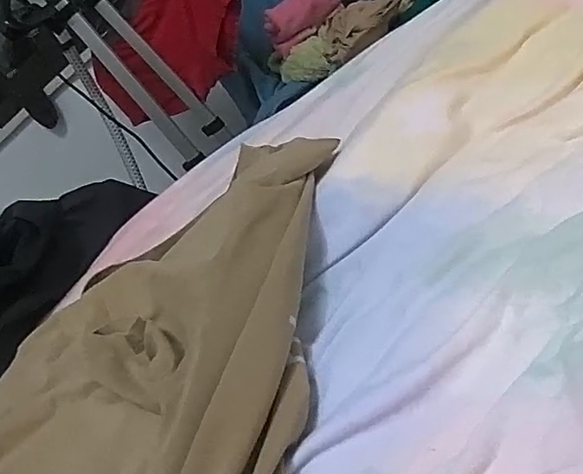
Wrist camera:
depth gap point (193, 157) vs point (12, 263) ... 0.6 metres
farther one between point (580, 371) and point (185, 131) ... point (185, 131)
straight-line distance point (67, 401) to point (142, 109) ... 0.9 metres
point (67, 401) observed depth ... 0.5 metres
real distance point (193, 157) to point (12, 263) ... 0.6 metres
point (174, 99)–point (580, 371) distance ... 1.2 metres
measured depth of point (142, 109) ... 1.3 metres
